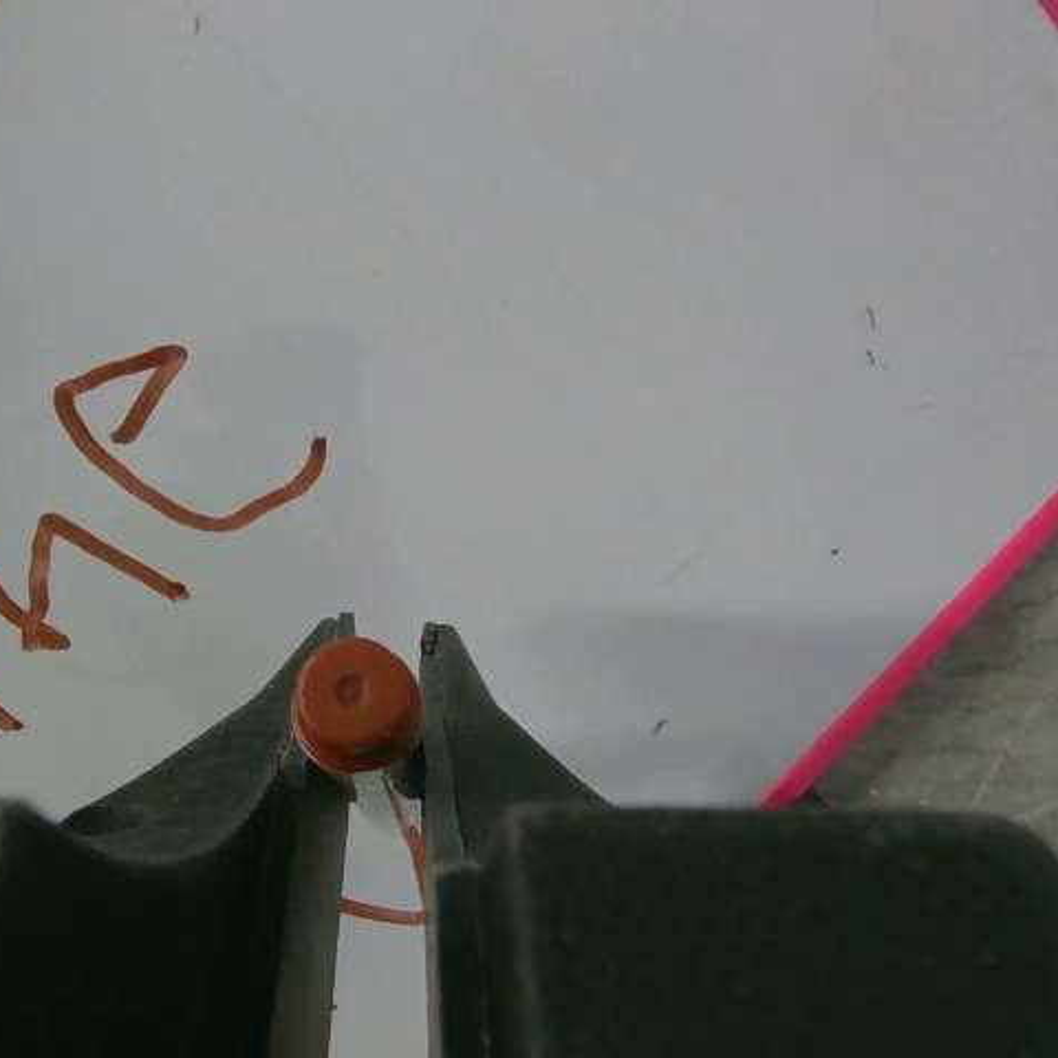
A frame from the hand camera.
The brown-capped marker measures 1.3 centimetres across.
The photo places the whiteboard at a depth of 19.1 centimetres.
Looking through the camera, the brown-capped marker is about 10.1 centimetres away.
